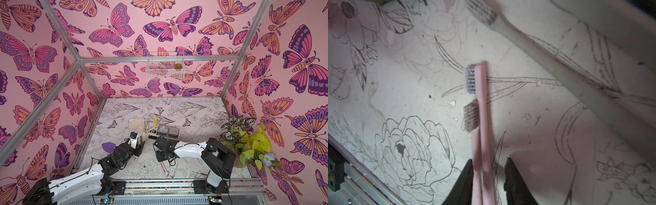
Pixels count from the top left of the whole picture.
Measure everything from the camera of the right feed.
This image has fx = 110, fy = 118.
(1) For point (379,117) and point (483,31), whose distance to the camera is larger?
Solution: point (379,117)
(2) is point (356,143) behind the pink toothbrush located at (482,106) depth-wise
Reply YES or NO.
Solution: YES
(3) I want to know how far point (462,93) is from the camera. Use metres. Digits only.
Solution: 0.099
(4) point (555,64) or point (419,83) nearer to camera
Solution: point (555,64)
